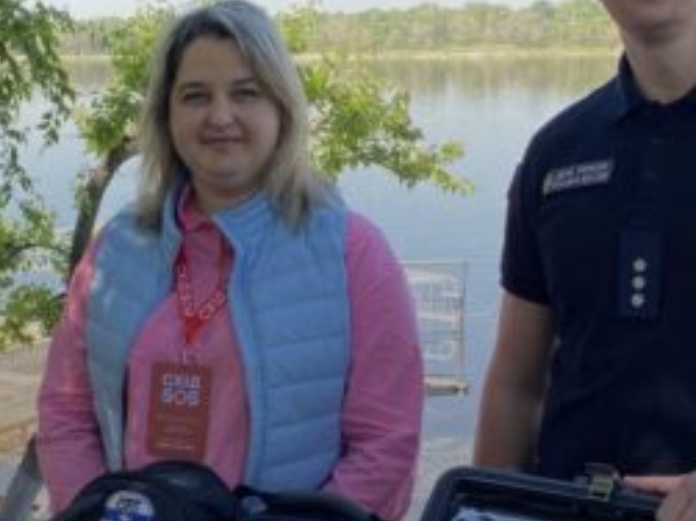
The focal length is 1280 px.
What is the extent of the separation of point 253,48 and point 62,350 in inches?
26.0

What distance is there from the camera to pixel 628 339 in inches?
69.1

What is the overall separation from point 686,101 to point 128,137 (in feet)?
15.3

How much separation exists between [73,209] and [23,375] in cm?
229

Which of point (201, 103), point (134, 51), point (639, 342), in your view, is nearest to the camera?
point (639, 342)

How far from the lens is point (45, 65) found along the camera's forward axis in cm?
646

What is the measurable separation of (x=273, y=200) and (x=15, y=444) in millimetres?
6422

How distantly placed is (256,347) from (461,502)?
0.75m

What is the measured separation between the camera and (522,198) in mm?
1975

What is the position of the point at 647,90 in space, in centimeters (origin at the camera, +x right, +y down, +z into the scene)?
(39, -22, 179)

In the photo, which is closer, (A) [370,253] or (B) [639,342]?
(B) [639,342]

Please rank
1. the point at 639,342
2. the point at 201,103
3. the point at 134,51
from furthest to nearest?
the point at 134,51
the point at 201,103
the point at 639,342

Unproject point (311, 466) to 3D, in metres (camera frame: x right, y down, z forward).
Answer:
(-0.06, 0.36, 2.22)

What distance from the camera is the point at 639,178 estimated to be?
69.4 inches

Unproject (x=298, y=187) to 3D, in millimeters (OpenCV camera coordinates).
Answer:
(-91, -130, 2315)

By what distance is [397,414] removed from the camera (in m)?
2.24

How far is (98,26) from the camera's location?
247 inches

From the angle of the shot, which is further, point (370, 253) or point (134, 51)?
point (134, 51)

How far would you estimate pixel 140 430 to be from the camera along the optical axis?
7.36ft

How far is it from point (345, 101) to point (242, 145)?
3.87m

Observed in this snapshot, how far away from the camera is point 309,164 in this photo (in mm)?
2374

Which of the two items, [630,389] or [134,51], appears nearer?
[630,389]

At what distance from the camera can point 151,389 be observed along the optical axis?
7.32 feet
